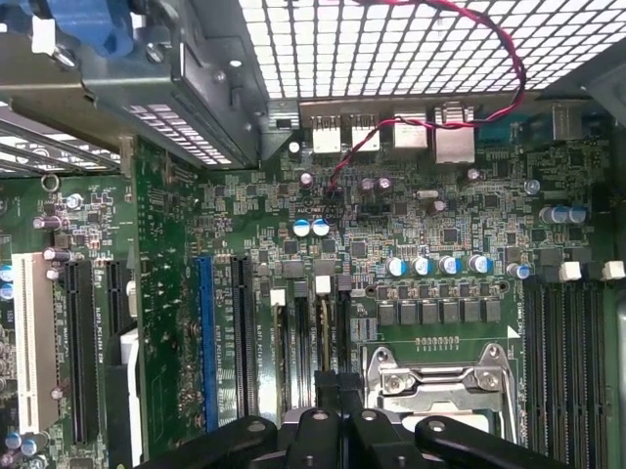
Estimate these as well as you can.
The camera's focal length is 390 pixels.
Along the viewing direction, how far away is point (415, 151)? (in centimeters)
17 centimeters.

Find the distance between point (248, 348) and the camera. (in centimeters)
19 centimeters.

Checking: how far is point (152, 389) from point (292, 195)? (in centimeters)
11 centimeters.

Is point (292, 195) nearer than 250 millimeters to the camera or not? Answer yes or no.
Yes.

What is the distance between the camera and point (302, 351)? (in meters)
0.19 meters.

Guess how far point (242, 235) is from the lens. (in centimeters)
19 centimeters.

